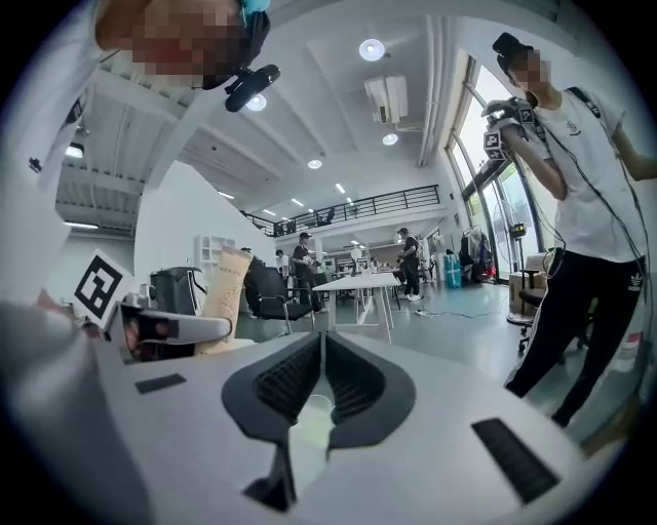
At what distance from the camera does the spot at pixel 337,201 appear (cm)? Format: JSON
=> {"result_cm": 791}
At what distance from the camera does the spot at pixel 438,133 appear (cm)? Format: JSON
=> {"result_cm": 328}
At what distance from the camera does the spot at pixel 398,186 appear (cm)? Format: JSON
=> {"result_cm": 548}
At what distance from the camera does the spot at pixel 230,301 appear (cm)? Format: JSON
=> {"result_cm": 19}
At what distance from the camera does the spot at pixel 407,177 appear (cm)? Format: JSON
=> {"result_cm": 532}
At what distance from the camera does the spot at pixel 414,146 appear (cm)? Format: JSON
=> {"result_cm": 482}
